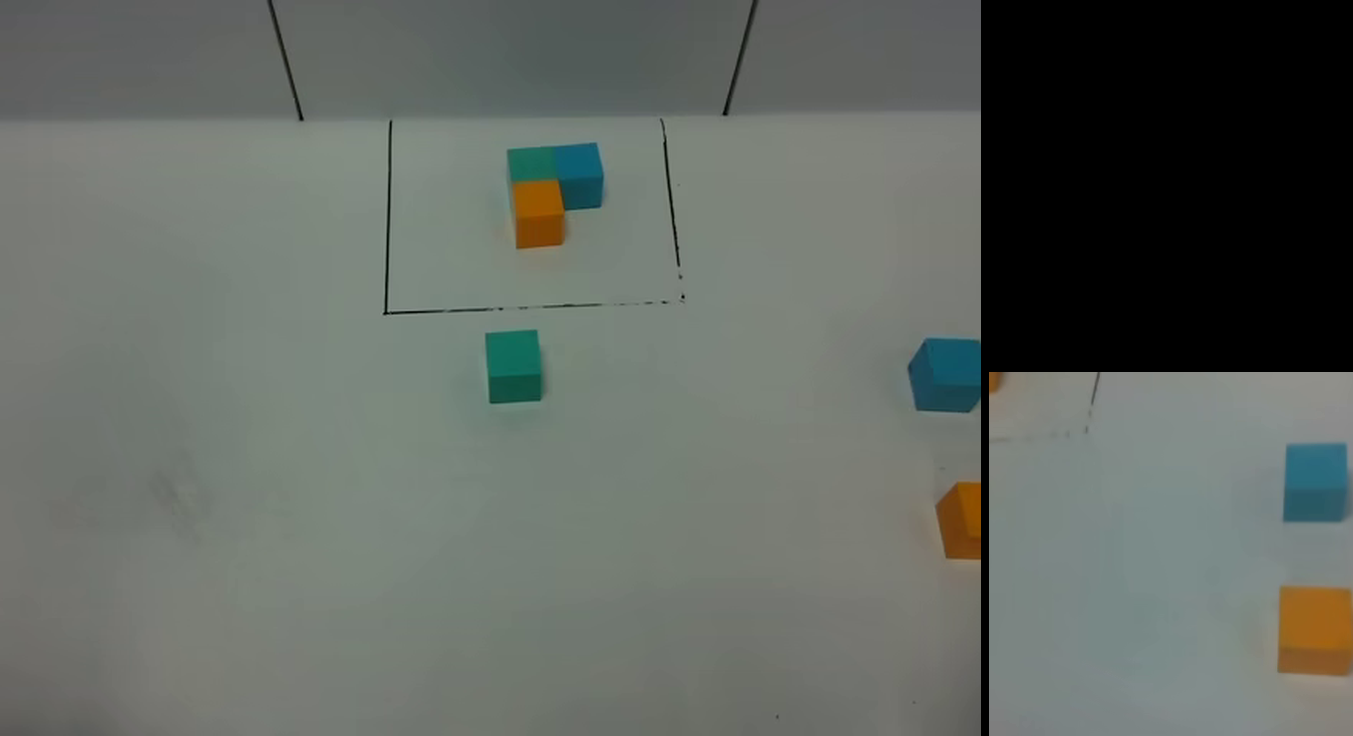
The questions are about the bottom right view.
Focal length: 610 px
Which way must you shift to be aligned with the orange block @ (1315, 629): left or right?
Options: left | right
right
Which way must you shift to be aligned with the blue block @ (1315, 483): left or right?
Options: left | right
right
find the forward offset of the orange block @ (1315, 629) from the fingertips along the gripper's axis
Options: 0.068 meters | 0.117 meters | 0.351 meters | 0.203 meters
0.203 meters
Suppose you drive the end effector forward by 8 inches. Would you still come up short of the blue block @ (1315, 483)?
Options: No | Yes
Yes
